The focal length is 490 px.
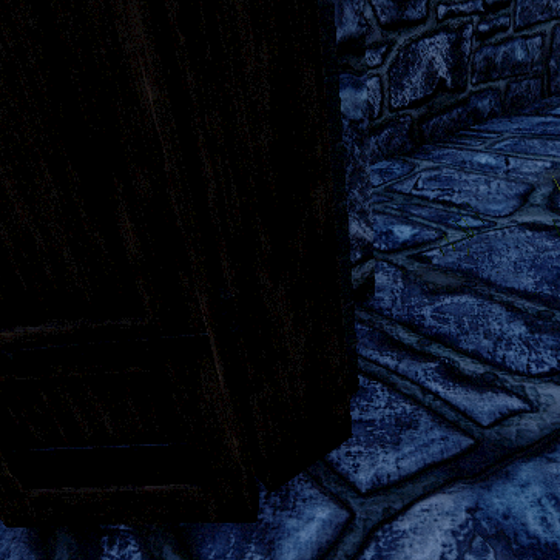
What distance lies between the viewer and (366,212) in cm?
228

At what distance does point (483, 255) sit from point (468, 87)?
2.88m

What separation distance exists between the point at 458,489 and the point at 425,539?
0.20 metres

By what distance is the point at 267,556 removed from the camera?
1.37 m

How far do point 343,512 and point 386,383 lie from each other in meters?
0.60

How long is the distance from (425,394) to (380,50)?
3.23m

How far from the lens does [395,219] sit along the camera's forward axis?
3334 mm

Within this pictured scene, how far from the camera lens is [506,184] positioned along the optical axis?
3.63 m

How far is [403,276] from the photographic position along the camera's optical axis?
265 centimetres

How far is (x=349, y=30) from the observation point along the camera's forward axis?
1.89m

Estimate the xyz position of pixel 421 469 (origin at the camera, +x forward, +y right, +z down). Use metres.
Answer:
(1.56, 0.45, 0.61)

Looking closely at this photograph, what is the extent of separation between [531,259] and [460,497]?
5.23ft

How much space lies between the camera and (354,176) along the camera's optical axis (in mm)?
2137

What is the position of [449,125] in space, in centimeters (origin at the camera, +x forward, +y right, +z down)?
(494, 166, -150)

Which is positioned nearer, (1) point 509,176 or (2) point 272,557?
(2) point 272,557

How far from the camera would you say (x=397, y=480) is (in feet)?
5.05

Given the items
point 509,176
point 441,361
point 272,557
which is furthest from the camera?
point 509,176

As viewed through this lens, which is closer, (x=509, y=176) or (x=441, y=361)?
(x=441, y=361)

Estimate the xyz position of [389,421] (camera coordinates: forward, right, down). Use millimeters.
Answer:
(1758, 389, 510)

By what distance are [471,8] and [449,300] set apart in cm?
349

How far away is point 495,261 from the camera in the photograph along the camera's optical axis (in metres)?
2.67

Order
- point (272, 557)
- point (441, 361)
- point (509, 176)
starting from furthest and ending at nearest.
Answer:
1. point (509, 176)
2. point (441, 361)
3. point (272, 557)
